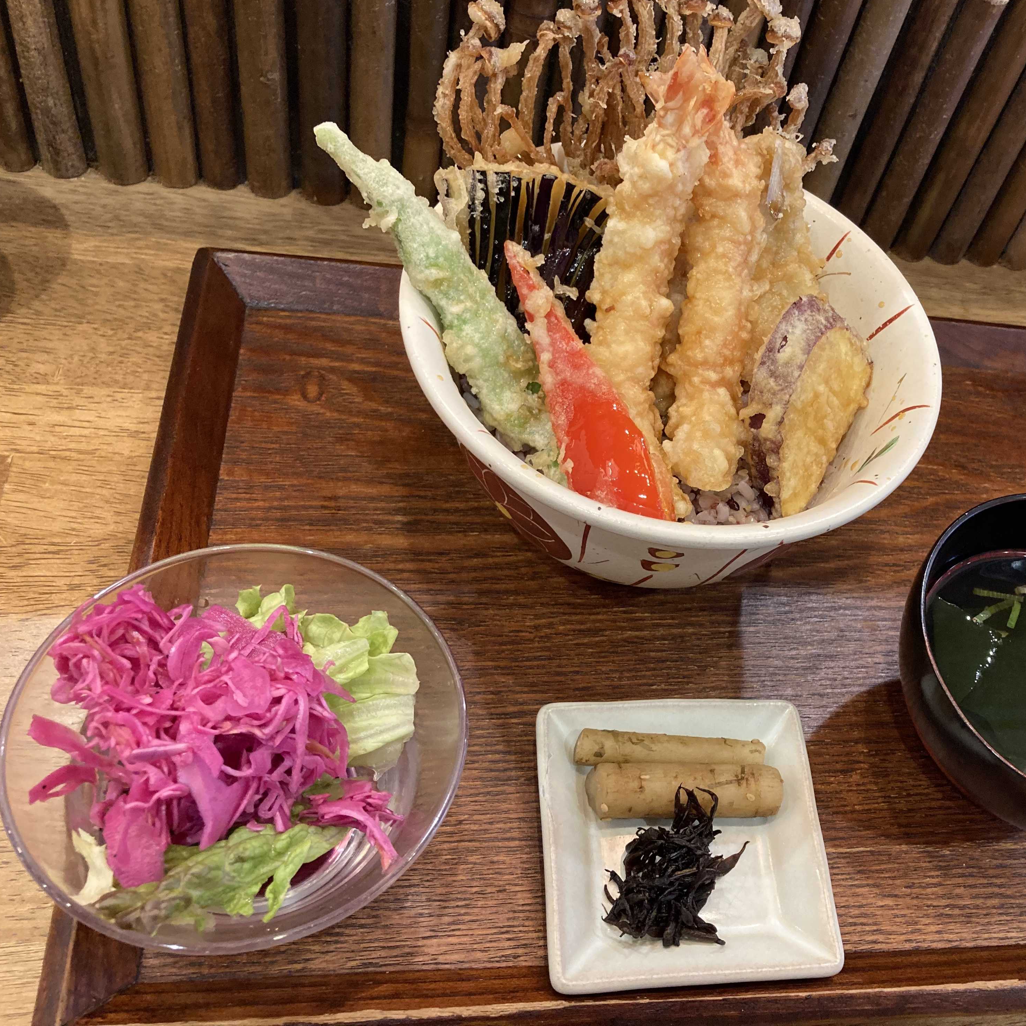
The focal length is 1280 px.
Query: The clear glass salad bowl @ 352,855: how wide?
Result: 13.2 cm.
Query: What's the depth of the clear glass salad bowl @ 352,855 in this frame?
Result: 35.4 cm.
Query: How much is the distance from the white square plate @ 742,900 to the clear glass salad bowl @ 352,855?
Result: 11.2 cm.
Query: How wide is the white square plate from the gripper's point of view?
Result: 9.3 cm.
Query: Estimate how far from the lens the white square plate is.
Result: 37.5 cm.
